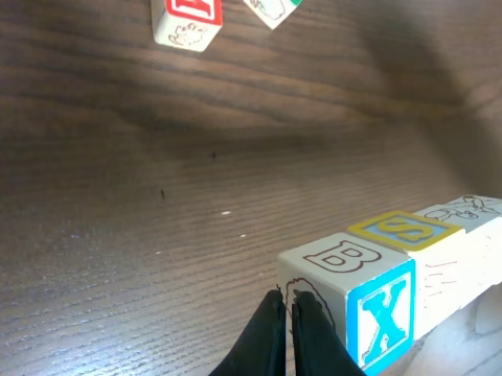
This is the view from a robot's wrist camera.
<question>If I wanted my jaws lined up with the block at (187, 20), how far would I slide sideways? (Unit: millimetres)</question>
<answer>53 millimetres to the left, more or less.</answer>
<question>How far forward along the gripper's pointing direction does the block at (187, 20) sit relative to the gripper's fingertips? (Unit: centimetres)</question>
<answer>12.6 centimetres in the pointing direction.</answer>
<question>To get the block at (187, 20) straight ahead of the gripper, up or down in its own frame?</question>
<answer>Go up.</answer>
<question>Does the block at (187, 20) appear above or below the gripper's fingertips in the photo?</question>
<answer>The block at (187, 20) appears above the gripper's fingertips in the photo.</answer>
